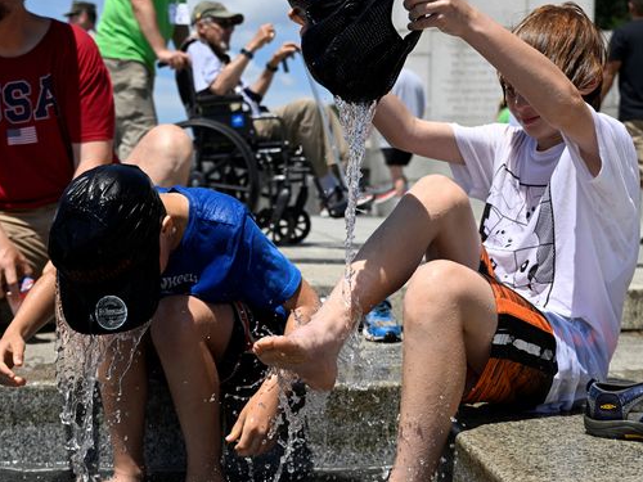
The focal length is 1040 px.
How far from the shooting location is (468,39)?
2.19 m

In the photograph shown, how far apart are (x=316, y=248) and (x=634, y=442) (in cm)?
431

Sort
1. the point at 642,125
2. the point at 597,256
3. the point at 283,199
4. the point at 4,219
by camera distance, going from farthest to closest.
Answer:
the point at 642,125 → the point at 283,199 → the point at 4,219 → the point at 597,256

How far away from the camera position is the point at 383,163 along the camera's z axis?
1180 cm

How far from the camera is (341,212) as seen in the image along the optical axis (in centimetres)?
713

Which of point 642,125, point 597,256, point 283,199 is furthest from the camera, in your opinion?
point 642,125

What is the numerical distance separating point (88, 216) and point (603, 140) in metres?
1.13

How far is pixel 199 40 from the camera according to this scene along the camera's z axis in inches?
272

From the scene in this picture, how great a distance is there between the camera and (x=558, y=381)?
7.93 ft

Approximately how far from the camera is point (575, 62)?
2496 mm

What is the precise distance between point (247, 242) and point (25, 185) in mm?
1366

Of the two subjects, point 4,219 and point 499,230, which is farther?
point 4,219

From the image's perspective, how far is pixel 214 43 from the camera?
22.8 feet

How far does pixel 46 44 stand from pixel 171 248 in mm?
1475

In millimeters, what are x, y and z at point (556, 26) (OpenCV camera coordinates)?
(556, -509, 2503)

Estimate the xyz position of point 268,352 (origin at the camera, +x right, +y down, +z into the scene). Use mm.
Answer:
(-107, 224, 2086)

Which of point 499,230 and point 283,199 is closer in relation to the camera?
point 499,230

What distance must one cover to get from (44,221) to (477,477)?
2.05 metres

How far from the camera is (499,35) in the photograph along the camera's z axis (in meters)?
2.18

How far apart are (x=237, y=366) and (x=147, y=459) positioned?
440 millimetres

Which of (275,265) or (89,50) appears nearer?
(275,265)

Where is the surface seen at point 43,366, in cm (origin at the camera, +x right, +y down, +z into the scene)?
(-83, 38, 308)

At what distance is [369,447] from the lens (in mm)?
2830
